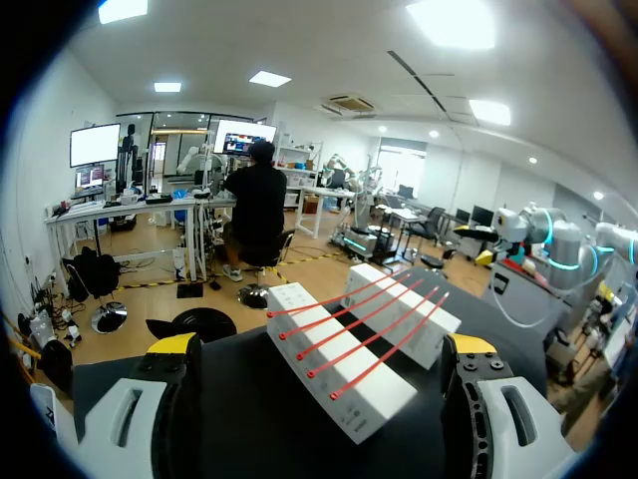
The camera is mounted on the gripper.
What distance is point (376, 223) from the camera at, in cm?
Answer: About 510.2cm.
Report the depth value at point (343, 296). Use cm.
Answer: About 40.2cm.
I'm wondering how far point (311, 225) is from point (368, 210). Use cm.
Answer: About 135.3cm.
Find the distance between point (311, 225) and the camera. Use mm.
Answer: About 4084mm.
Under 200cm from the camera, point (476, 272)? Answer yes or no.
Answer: No.
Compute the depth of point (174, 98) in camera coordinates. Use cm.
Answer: About 305.5cm.
